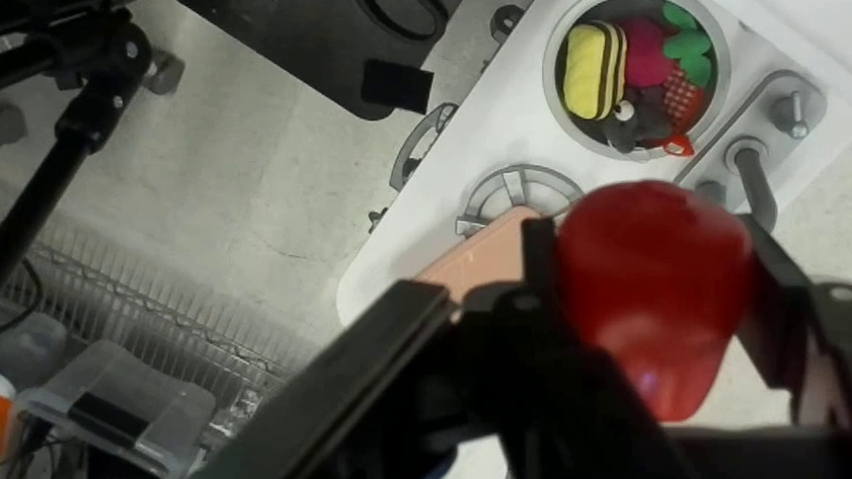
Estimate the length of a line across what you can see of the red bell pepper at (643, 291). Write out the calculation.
Physical span: about 3.8 cm
Endpoints: (555, 250), (733, 334)
Apparent span = sqrt((733 - 555)^2 + (334 - 250)^2) = 197 px
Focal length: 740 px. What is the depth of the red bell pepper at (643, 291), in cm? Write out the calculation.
Depth = focal length * physical span / apparent span = 740 * 3.8 / 197 = 14.3 cm
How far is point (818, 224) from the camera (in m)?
1.038
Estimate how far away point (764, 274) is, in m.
0.144
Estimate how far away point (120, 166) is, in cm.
134.6
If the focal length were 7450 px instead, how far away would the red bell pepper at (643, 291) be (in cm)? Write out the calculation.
Depth = focal length * physical span / apparent span = 7450 * 3.8 / 197 = 143.7 cm
